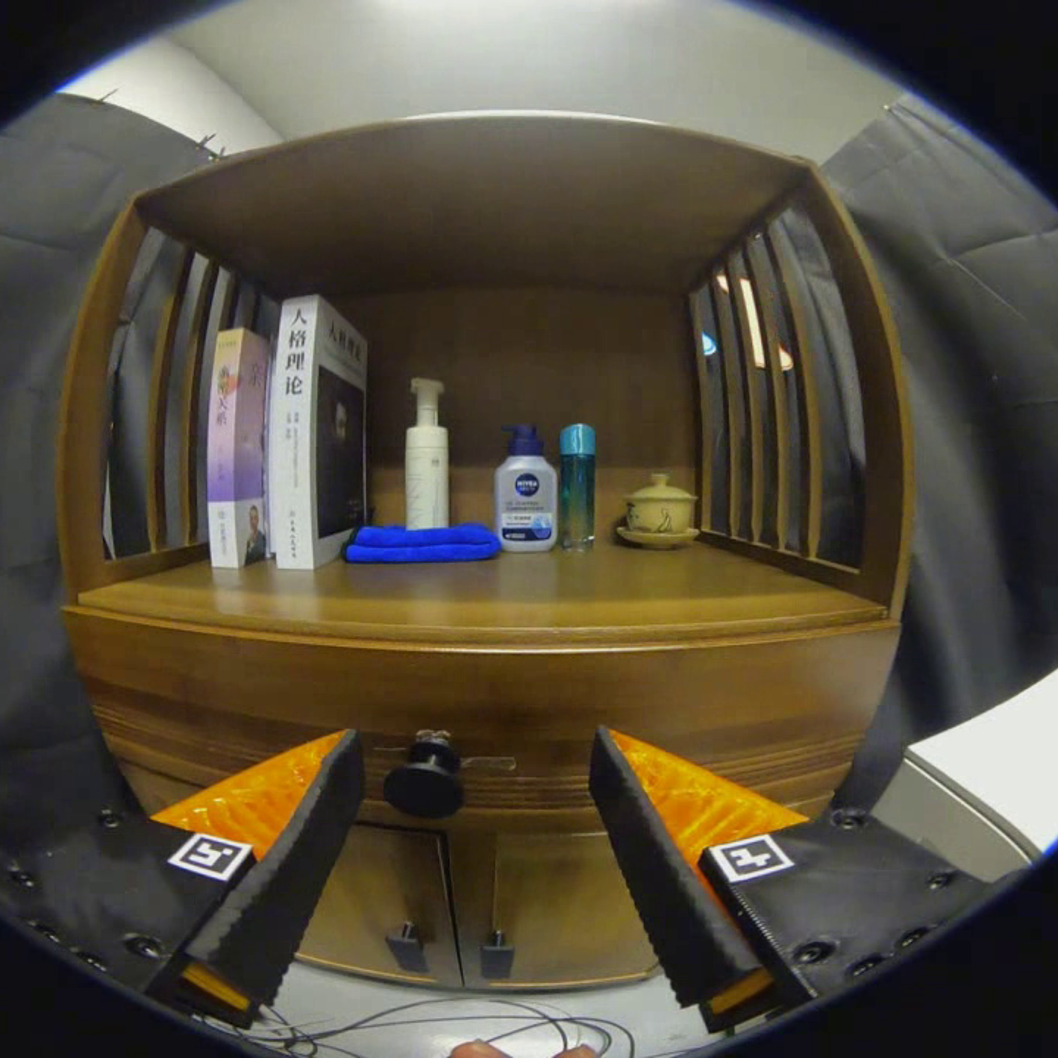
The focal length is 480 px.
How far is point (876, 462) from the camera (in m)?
0.218
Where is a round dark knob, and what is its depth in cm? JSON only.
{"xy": [422, 783], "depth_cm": 18.4}
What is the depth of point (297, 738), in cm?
23.5
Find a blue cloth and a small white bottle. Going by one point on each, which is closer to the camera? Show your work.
Blue cloth: pixel (382, 541), depth ≈ 40.8 cm
Small white bottle: pixel (428, 443), depth ≈ 45.8 cm
Depths: 40.8 < 45.8
Answer: blue cloth
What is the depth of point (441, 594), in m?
0.305
